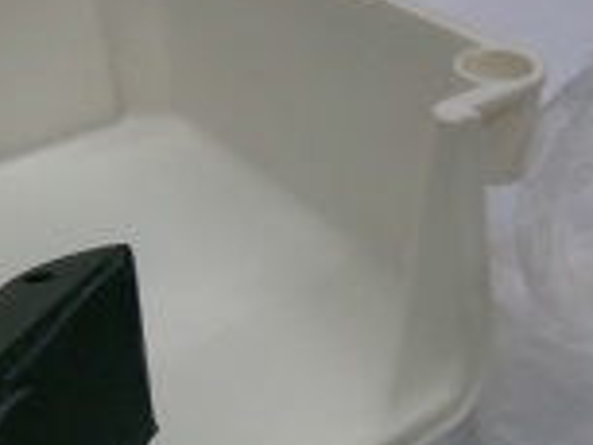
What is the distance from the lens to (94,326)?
8.7 centimetres

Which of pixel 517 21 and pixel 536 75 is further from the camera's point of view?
pixel 517 21

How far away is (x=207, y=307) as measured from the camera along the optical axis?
0.233m

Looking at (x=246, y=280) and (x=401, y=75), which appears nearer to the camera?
(x=401, y=75)

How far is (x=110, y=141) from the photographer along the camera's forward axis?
0.309 meters

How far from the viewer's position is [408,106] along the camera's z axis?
206mm

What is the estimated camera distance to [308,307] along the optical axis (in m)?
0.230

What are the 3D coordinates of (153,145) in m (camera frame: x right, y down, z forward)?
(-0.049, -0.027, 0.304)

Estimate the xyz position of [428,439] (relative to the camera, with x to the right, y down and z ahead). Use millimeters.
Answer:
(27, 44, 167)

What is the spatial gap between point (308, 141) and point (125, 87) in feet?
0.307

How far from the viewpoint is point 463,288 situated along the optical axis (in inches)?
6.52

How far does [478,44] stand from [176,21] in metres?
0.140

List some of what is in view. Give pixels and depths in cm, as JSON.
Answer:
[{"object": "empty white tray", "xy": [277, 87], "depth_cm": 25.3}]

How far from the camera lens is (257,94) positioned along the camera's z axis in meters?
0.264

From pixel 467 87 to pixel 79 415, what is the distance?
110 millimetres

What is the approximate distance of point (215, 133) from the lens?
0.294m

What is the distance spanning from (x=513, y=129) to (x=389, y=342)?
0.239 feet

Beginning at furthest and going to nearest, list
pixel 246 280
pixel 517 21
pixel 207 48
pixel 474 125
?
pixel 517 21
pixel 207 48
pixel 246 280
pixel 474 125
